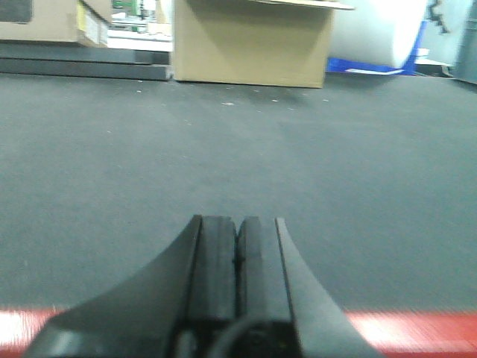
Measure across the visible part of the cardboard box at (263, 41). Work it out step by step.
True size ≈ 44.6 cm
Edge pixels: (174, 37), (328, 44)
Size in pixels = √((328 - 174)² + (44 - 37)²) = 154 px
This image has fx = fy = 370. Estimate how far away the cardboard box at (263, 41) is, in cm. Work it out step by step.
Depth = focal length · true size / size in pixels = 370 · 44.6 / 154 = 107.2 cm
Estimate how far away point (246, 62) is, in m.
1.054
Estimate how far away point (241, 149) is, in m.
0.592
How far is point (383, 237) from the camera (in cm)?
38.5
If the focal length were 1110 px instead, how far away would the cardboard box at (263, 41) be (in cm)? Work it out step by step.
Depth = focal length · true size / size in pixels = 1110 · 44.6 / 154 = 321.5 cm
